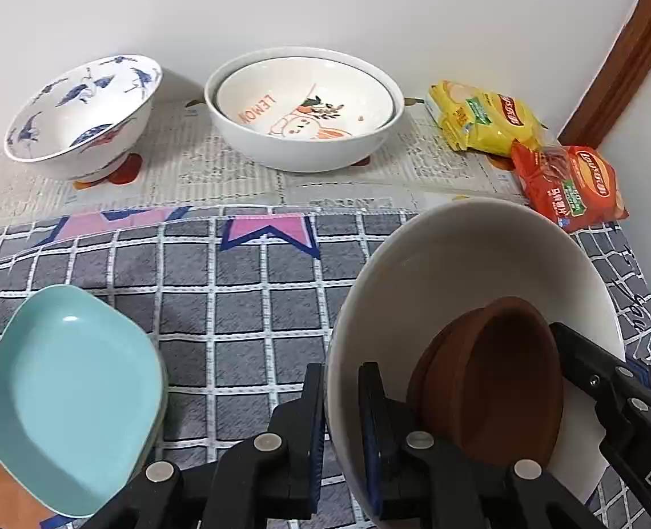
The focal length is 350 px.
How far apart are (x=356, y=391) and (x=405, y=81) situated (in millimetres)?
463

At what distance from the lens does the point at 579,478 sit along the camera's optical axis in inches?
3.60

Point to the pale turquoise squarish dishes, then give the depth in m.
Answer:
[72,407], 0.185 m

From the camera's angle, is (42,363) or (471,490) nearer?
(471,490)

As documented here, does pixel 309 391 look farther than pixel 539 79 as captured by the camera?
No

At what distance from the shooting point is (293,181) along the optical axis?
33.6cm

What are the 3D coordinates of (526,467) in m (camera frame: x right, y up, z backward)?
(0.045, -0.045, -0.060)

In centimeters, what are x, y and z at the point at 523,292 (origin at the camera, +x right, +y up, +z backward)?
(8.5, -1.1, -13.4)

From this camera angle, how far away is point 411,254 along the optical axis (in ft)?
0.388

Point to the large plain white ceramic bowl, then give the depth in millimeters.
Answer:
(461, 263), 130 millimeters

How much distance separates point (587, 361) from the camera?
102mm

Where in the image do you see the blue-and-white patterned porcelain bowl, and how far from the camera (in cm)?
(83, 115), 32.2 cm

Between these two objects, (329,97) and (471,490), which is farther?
(329,97)

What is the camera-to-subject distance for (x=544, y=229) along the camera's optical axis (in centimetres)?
11.5

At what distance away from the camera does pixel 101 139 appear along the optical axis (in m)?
0.243

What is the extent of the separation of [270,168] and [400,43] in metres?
0.251

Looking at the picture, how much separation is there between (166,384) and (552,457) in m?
0.212

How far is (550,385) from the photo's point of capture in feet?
0.357

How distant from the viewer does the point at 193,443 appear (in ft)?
0.628

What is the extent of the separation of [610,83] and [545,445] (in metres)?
0.652
